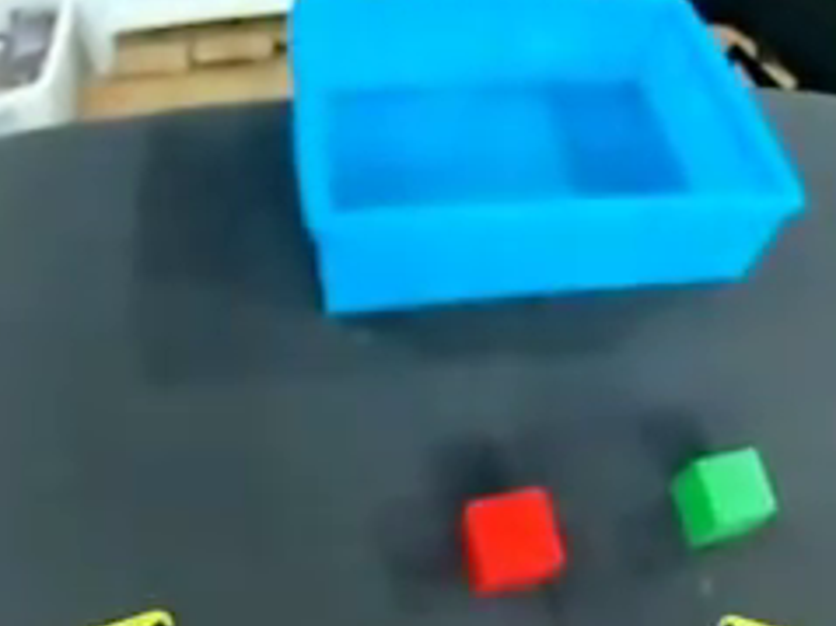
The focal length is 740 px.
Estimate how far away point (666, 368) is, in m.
0.34
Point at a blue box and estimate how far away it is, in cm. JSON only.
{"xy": [501, 138], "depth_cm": 40.2}
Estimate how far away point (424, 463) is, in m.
0.31
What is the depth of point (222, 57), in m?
1.42
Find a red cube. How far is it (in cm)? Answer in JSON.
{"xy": [519, 550], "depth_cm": 26.4}
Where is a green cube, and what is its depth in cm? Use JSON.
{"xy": [718, 494], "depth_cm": 28.4}
